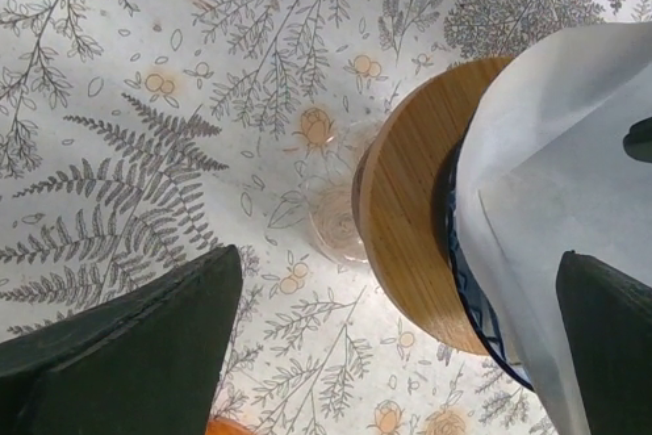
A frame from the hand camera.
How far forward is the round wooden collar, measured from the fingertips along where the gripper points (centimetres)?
about 3.0 cm
